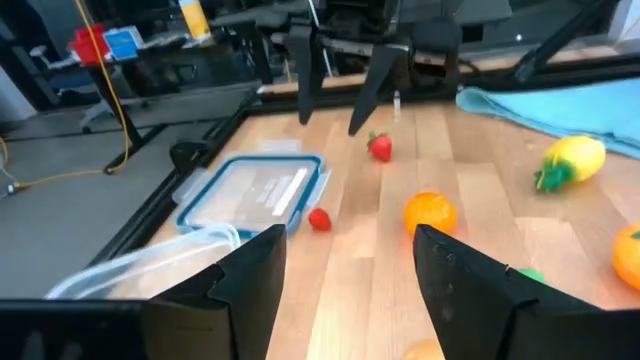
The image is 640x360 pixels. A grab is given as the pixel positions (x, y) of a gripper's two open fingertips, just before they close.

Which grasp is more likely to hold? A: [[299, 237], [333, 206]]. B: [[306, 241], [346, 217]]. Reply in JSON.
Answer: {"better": "A", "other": "slips"}

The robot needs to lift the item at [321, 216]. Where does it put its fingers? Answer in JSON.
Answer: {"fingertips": [[301, 228], [338, 218]]}

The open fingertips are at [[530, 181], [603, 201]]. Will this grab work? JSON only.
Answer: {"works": false, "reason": "slips"}

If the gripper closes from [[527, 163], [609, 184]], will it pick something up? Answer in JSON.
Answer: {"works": true}

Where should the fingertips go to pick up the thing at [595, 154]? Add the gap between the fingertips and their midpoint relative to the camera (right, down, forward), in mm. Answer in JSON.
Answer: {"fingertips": [[535, 162], [604, 180]], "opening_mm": 65, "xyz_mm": [269, -13, 353]}

